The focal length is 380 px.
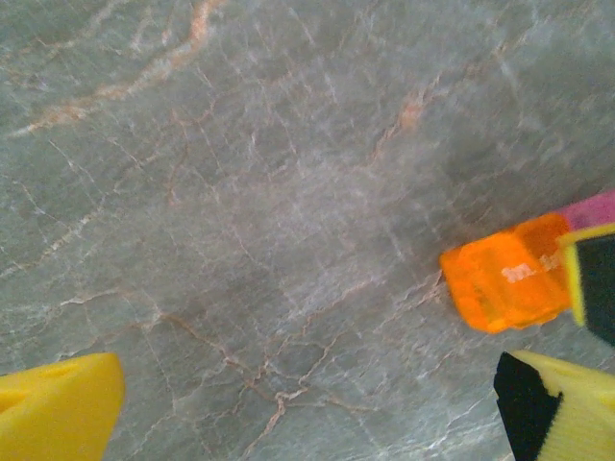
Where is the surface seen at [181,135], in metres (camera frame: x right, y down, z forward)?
(-0.057, -0.045, 0.176)

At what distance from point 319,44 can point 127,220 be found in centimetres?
12.7

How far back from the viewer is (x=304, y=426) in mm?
169

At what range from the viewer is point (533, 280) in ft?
0.509

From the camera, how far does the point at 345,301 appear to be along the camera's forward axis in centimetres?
17.8

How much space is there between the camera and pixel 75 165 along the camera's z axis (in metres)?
0.169

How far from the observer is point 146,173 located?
17.2 cm

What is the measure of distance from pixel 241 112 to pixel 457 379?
0.165 metres

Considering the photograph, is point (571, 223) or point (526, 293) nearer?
point (526, 293)

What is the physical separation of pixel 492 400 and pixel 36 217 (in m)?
0.227

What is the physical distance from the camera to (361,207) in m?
0.184

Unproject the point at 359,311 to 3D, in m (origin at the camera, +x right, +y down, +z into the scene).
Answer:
(0.027, 0.038, 0.178)

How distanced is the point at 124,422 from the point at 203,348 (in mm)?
44

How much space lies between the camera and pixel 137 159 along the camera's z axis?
0.173 m

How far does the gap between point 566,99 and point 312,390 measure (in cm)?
20.4

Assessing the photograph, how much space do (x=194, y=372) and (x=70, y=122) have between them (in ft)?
0.413

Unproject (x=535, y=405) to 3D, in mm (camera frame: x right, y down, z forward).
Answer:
(47, 35, 75)

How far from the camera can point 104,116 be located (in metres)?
0.173

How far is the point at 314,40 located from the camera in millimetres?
190

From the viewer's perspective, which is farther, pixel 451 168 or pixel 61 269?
pixel 451 168
